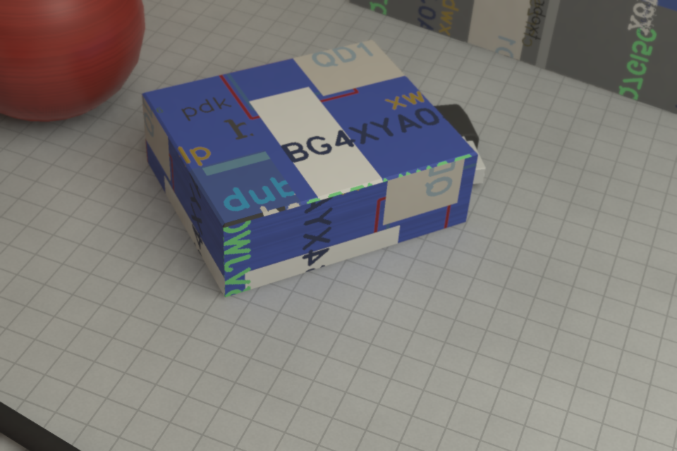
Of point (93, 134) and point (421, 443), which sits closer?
point (421, 443)

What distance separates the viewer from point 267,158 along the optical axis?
318 mm

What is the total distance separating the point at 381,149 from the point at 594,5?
0.116 meters

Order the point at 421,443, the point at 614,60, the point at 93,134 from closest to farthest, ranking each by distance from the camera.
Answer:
the point at 421,443 → the point at 93,134 → the point at 614,60

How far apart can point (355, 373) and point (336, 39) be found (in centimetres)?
16.9

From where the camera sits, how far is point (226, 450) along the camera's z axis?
276 millimetres

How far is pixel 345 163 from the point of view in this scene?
1.043 feet

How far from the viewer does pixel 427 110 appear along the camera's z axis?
1.114 feet

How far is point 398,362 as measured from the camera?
301 millimetres

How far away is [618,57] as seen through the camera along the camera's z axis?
39.4 centimetres

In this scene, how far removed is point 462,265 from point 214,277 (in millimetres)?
76

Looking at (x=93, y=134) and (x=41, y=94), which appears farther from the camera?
(x=93, y=134)

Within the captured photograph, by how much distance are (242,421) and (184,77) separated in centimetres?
15.9

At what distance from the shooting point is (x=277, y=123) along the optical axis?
1.084 feet

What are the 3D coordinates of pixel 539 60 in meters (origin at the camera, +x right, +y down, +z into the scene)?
(0.077, -0.063, 0.411)

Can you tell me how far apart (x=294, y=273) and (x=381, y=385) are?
47mm

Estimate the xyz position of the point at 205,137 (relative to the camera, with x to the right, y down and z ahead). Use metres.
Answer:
(-0.040, -0.026, 0.323)

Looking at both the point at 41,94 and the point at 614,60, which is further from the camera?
the point at 614,60

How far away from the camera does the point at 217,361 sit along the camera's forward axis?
0.297 m

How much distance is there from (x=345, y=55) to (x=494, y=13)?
0.079 metres

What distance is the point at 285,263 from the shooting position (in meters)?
0.317

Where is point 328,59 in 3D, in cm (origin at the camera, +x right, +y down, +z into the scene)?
(-0.3, -5.5, 35.8)

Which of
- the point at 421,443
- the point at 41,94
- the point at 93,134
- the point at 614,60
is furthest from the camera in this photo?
the point at 614,60
